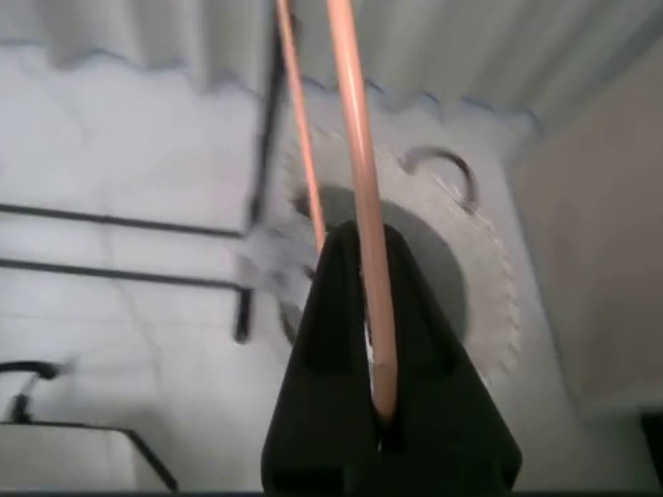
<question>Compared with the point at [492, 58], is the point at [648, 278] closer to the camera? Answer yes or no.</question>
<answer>yes</answer>
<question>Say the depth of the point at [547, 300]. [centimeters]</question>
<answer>132 centimetres</answer>
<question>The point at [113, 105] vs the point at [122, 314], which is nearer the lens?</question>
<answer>the point at [122, 314]</answer>
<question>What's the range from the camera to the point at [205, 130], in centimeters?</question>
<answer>131 centimetres</answer>
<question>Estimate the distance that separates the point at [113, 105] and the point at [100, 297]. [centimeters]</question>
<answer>59 centimetres</answer>
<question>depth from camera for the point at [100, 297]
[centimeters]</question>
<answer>104 centimetres</answer>
